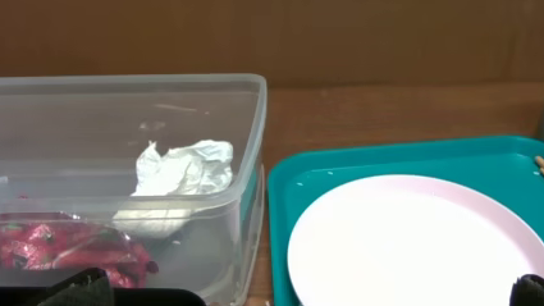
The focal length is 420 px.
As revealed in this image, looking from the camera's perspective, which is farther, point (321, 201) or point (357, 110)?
point (357, 110)

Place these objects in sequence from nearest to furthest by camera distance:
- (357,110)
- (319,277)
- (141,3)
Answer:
(319,277), (357,110), (141,3)

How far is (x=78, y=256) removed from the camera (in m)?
0.26

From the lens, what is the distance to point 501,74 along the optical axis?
1.914 feet

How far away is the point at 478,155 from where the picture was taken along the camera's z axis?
420mm

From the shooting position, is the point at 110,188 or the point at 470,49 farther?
the point at 470,49

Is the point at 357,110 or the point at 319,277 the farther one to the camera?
the point at 357,110

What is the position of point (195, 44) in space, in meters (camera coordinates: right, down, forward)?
(-0.107, -0.155, 0.601)

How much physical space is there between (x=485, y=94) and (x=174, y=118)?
0.43 meters

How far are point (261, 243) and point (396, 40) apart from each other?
1.221 ft

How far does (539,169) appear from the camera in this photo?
392 mm

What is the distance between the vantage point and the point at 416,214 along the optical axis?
34.3cm

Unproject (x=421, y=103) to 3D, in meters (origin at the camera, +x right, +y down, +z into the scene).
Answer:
(0.204, -0.068, 0.546)

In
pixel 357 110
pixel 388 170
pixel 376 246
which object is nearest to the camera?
pixel 376 246

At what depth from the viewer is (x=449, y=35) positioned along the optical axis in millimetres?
558

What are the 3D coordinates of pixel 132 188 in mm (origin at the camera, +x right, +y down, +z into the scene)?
(-131, 34, 412)

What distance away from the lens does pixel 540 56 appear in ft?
1.85

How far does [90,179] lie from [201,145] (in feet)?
0.49

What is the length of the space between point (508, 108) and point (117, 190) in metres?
0.48

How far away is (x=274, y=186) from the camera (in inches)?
15.20

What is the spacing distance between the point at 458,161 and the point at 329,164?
0.443ft

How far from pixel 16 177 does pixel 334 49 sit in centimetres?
40.9

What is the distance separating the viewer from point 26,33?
0.62 metres
